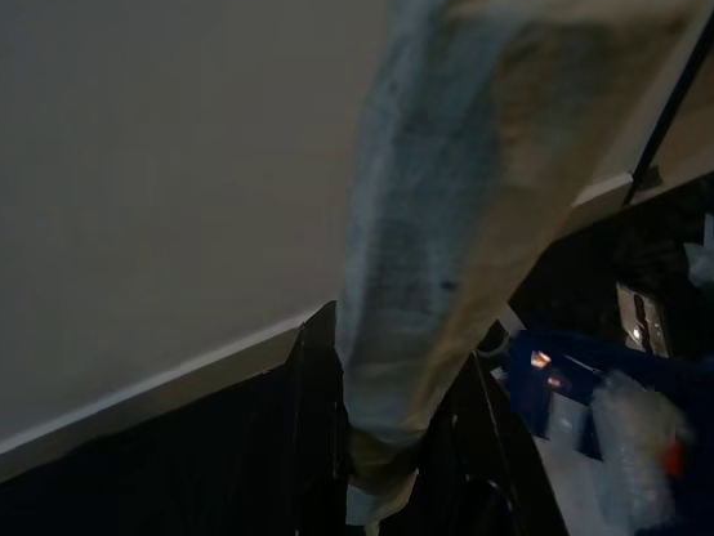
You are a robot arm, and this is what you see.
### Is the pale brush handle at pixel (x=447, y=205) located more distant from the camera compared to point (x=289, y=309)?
No.

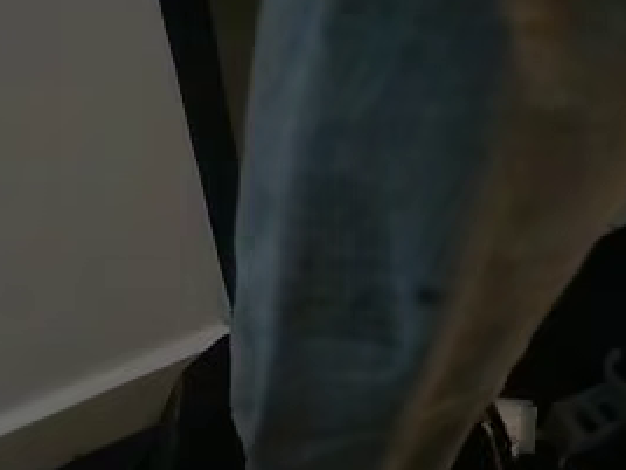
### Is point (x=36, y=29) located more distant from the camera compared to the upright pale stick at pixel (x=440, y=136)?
Yes.

